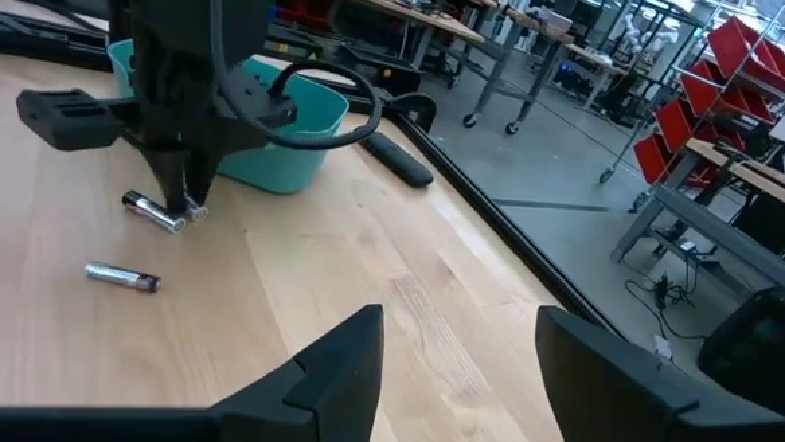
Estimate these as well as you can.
how far till the fingertips are even with the battery at (100, 270)
Reply in plain English.
16.3 centimetres from the fingertips.
Sideways move to line up with the battery at (100, 270), please. Reply in plain English.
Roughly 22.0 centimetres to the left.
